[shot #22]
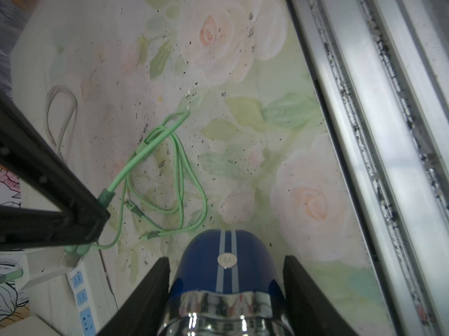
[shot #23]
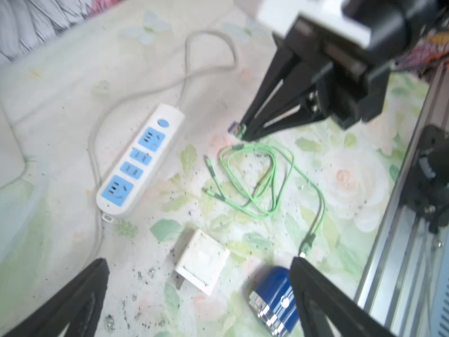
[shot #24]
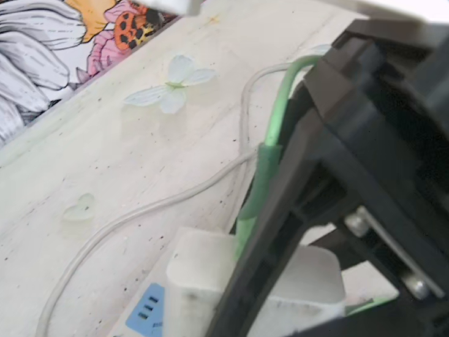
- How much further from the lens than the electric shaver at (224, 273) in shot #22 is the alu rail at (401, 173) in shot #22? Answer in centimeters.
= 4.6
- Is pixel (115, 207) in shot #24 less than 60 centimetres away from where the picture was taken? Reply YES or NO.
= YES
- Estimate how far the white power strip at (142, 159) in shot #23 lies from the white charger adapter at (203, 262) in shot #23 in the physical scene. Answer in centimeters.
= 16.4
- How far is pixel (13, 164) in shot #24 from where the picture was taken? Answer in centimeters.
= 51.6
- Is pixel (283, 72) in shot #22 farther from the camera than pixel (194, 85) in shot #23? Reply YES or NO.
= NO
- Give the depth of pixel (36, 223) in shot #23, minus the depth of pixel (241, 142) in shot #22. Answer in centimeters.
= 5.6
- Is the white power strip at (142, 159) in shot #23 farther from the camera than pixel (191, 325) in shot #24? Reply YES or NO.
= YES
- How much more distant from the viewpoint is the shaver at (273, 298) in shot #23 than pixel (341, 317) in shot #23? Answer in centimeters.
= 17.3
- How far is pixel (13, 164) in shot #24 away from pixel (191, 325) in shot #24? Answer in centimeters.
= 45.6
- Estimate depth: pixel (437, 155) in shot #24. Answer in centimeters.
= 8.4
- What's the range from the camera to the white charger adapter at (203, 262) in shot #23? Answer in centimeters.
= 24.5
